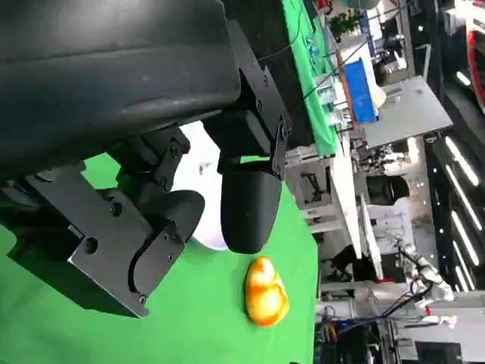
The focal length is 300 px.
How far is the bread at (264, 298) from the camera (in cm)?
45.0
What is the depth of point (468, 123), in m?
3.980
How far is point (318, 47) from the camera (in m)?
1.216
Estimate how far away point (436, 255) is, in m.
3.971
